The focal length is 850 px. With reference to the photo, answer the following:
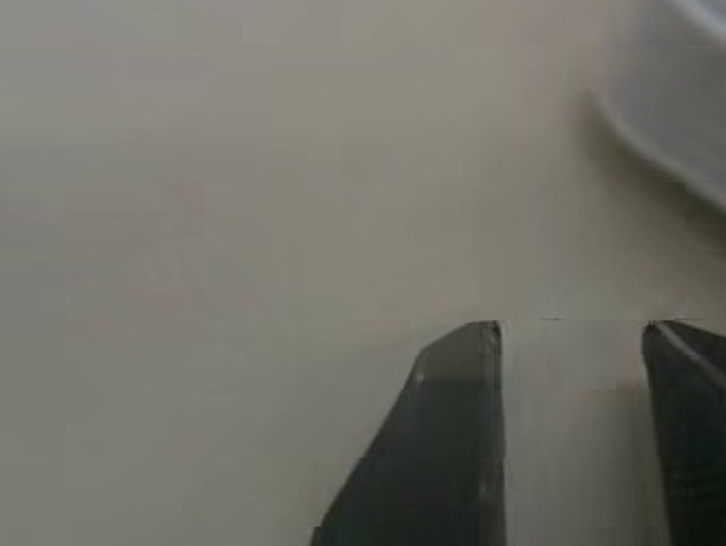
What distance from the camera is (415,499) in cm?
6.6

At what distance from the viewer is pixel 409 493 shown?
0.067 meters

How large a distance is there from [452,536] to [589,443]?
0.127 ft

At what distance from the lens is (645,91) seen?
4.05 inches

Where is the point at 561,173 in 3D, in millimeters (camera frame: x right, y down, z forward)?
(28, -14, 117)

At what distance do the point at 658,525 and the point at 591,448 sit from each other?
11 millimetres

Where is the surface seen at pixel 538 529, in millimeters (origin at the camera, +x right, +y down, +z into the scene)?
(19, 28, 90)

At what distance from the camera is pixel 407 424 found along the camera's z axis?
7.4 cm

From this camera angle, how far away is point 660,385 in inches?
3.41

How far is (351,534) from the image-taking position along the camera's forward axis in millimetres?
66

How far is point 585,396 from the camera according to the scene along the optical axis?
0.099 metres

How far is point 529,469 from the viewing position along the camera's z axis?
3.69 inches

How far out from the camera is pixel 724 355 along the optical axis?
0.078m

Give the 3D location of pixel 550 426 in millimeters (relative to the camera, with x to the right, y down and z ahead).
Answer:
(22, 18, 97)
